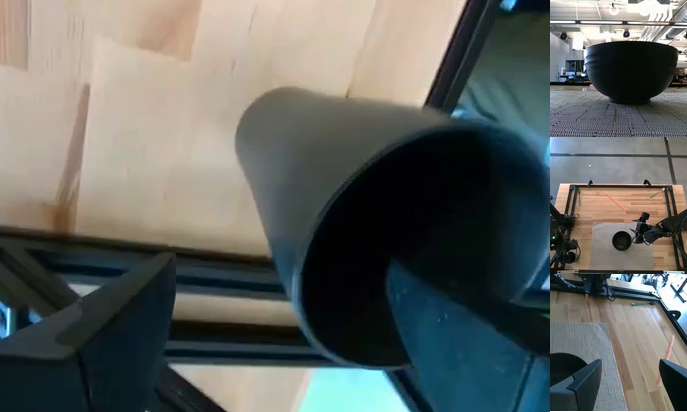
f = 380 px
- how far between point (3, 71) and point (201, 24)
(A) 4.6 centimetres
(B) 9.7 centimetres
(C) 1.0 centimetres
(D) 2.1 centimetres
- B
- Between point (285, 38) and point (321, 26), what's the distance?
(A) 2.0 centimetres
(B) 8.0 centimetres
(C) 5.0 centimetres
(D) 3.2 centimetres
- A
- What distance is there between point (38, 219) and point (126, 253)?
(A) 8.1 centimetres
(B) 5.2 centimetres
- B
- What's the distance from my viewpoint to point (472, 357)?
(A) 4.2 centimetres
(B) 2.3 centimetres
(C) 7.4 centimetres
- C
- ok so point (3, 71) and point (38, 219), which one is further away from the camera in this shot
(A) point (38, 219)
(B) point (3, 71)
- A
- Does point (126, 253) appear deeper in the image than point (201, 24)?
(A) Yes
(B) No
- A
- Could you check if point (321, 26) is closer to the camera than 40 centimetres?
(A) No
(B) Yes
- B
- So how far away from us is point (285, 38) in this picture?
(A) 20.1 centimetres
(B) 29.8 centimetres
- A
